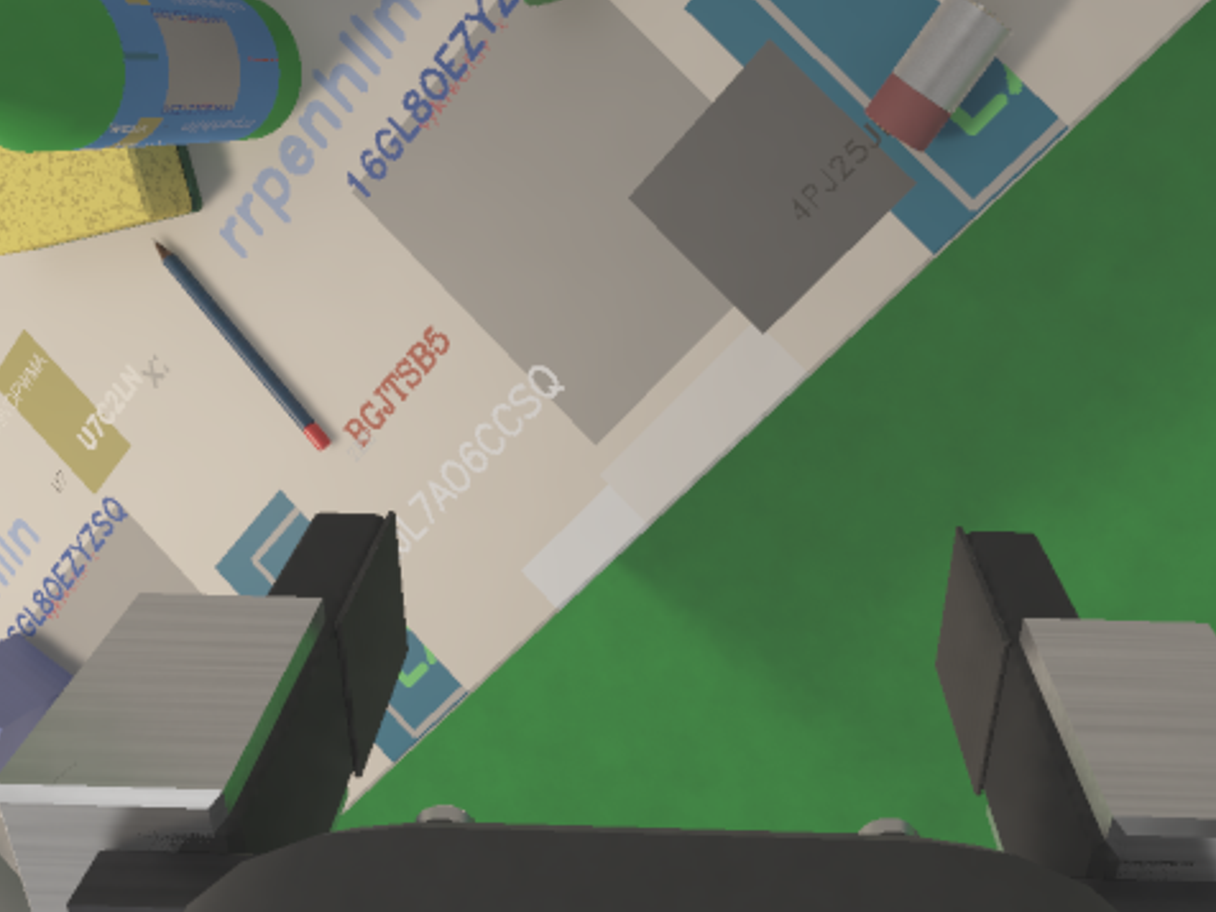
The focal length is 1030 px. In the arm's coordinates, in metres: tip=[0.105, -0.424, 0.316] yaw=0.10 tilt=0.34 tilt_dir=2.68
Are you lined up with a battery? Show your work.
Battery: pixel (938, 70)
Spot straight below the gripper: (891, 263)
Offset right in the image: about 0.013 m
Offset up in the image: about 0.072 m
Image right, in the arm's axes = (cos(yaw), sin(yaw)) = (cos(0.10), sin(0.10)) = (0.995, 0.100)
Image up, in the arm's axes = (-sin(yaw), cos(yaw)) = (-0.100, 0.995)
Move = offset right * image right + offset up * image up = 0.013 * (0.995, 0.100) + 0.072 * (-0.100, 0.995) = (0.006, 0.073) m
Target = tip + move = (0.105, -0.424) + (0.006, 0.073) = (0.111, -0.351) m
Length of the move = sqrt(0.006^2 + 0.073^2) = 0.073 m
Lined up (within 0.02 m)? 0.073 >= 0.02, so no
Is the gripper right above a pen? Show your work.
Pen: pixel (243, 348)
Spot straight below the gripper: (891, 263)
Offset right in the image: about -0.296 m
Offset up in the image: about -0.062 m
Image right, in the arm's axes = (cos(yaw), sin(yaw)) = (cos(0.10), sin(0.10)) = (0.995, 0.100)
Image up, in the arm's axes = (-sin(yaw), cos(yaw)) = (-0.100, 0.995)
Move = offset right * image right + offset up * image up = -0.296 * (0.995, 0.100) + (-0.062) * (-0.100, 0.995) = (-0.288, -0.091) m
Target = tip + move = (0.105, -0.424) + (-0.288, -0.091) = (-0.183, -0.515) m
Length of the move = sqrt((-0.288)^2 + (-0.091)^2) = 0.302 m
Lined up (within 0.02 m)? 0.302 >= 0.02, so no
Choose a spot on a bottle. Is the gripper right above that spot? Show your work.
Bottle: pixel (85, 60)
Spot straight below the gripper: (891, 263)
Offset right in the image: about -0.261 m
Offset up in the image: about 0.067 m
Image right, in the arm's axes = (cos(yaw), sin(yaw)) = (cos(0.10), sin(0.10)) = (0.995, 0.100)
Image up, in the arm's axes = (-sin(yaw), cos(yaw)) = (-0.100, 0.995)
Move = offset right * image right + offset up * image up = -0.261 * (0.995, 0.100) + 0.067 * (-0.100, 0.995) = (-0.266, 0.041) m
Target = tip + move = (0.105, -0.424) + (-0.266, 0.041) = (-0.161, -0.383) m
Length of the move = sqrt((-0.266)^2 + 0.041^2) = 0.269 m
Lined up (within 0.02 m)? 0.269 >= 0.02, so no
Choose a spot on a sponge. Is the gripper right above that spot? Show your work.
Sponge: pixel (60, 190)
Spot straight below the gripper: (891, 263)
Offset right in the image: about -0.366 m
Offset up in the image: about 0.011 m
Image right, in the arm's axes = (cos(yaw), sin(yaw)) = (cos(0.10), sin(0.10)) = (0.995, 0.100)
Image up, in the arm's axes = (-sin(yaw), cos(yaw)) = (-0.100, 0.995)
Move = offset right * image right + offset up * image up = -0.366 * (0.995, 0.100) + 0.011 * (-0.100, 0.995) = (-0.365, -0.026) m
Target = tip + move = (0.105, -0.424) + (-0.365, -0.026) = (-0.260, -0.450) m
Length of the move = sqrt((-0.365)^2 + (-0.026)^2) = 0.366 m
Lined up (within 0.02 m)? 0.366 >= 0.02, so no
